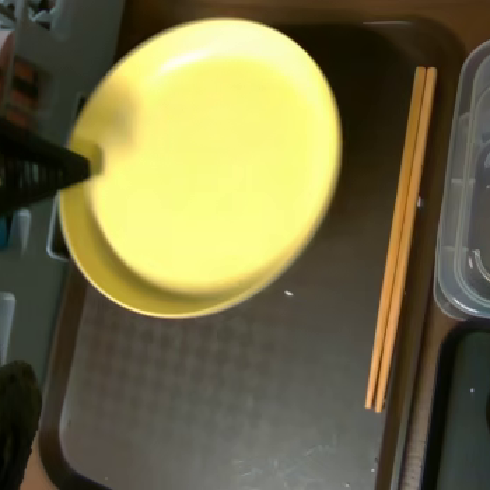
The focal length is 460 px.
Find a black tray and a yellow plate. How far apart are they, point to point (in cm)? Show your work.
Black tray: pixel (210, 401), depth ≈ 34.5 cm
Yellow plate: pixel (207, 132), depth ≈ 30.1 cm
Offset in the image plane ≈ 19.4 cm
Depth offset = 34.5 - 30.1 = 4.4 cm
Straight-line distance = √(offset in the image plane² + depth offset²) = √(19.4² + 4.4²) = 19.9 cm
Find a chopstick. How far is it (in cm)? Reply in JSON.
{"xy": [396, 294], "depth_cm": 30.3}
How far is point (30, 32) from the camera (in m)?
0.36
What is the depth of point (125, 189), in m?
0.32
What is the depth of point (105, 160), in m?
0.33
